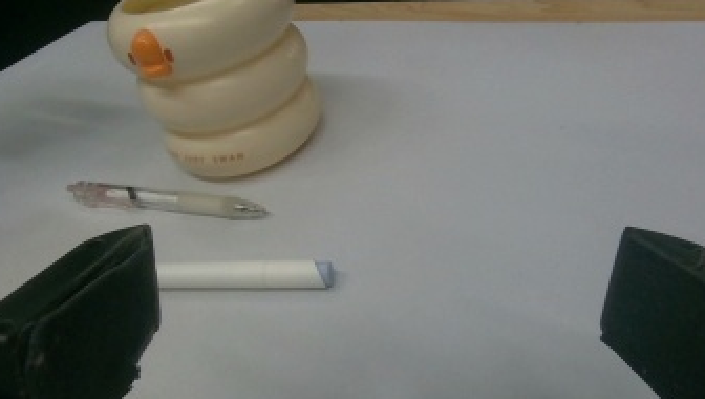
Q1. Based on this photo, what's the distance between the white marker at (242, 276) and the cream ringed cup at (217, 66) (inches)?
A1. 4.1 in

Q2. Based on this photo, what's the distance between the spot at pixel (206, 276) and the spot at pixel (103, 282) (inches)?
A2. 5.8 in

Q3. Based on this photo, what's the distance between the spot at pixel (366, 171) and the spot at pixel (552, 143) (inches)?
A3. 3.9 in

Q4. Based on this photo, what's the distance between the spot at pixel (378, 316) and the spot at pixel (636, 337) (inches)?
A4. 4.6 in

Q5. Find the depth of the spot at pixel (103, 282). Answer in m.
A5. 0.065 m

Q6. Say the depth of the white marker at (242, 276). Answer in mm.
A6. 203 mm

